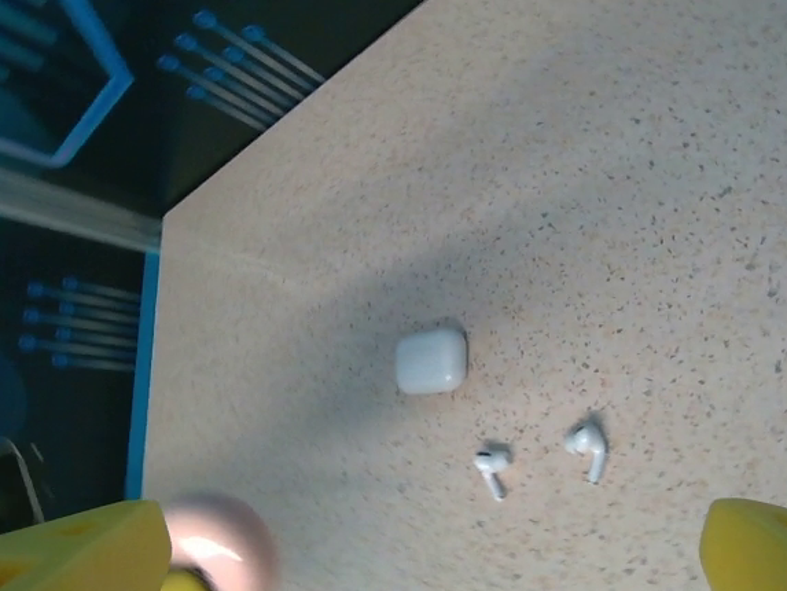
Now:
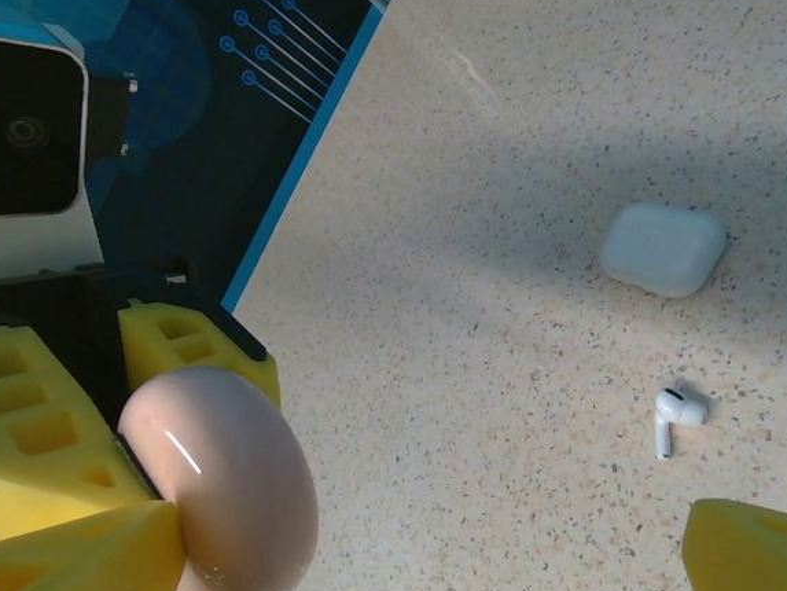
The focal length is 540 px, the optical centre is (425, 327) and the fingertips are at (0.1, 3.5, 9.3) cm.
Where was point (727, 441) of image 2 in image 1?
[529, 466]
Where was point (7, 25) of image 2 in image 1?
out of view
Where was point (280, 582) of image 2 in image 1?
out of view
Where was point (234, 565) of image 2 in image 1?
out of view
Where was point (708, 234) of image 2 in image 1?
[451, 342]
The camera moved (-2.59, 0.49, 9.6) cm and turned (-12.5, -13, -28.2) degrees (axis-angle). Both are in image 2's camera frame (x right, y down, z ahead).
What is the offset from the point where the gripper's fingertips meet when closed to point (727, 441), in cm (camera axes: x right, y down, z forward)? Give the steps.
Same point in image 1: (529, 466)
Lens distortion: small
Without the rotation = (529, 466) rotated by (12.5, 13, 28.2) degrees = (599, 416)
Shift in x = 599 - 727 = -128 px
Pixels from centre = 599 - 425 = 174 px
Depth = (focal length * move right - pixels from centre * move ahead) / shift = (540 * (-2.59) - 174 * 9.6) / (-128) = (-1398.6 - 1670.4) / (-128) = -3069 / (-128) = 24.0 cm
Right of the camera ~ 13.6 cm
Down from the camera ~ 5.2 cm
Offset = (right, down, depth) - fingertips = (13.6, 5.2, 24.0) - (0.1, 3.5, 9.3) = (13.5, 1.7, 14.7) cm
Between the fingers? no
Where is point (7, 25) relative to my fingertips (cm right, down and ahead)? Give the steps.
Same point in image 1: out of view, so can't triangulate
Depth by eye ~ 11.3 cm
Right of the camera = (x - centre x) * depth / focal length = (7 - 425) * 11.3 / 540 = -8.7 cm
Down from the camera = (y - centre y) * depth / focal length = (25 - 327) * 11.3 / 540 = -6.3 cm
Offset = (right, down, depth) - fingertips = (-8.7, -6.3, 11.3) - (0.1, 3.5, 9.3) = (-8.8, -9.8, 2.0) cm
Between the fingers? no
